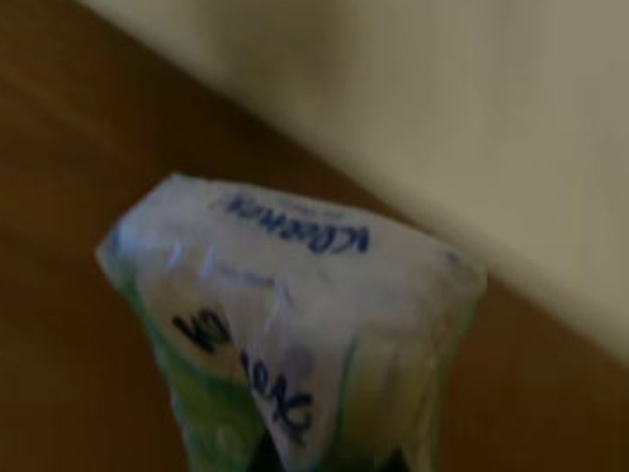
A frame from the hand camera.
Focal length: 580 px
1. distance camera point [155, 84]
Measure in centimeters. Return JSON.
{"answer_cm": 30.5}
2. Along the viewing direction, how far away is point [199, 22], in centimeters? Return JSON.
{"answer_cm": 29.9}
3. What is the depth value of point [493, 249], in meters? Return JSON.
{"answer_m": 0.425}
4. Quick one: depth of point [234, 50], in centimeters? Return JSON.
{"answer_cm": 31.1}
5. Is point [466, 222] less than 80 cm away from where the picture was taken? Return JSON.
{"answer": true}
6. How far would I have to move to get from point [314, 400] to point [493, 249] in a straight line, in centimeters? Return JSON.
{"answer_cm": 37.4}
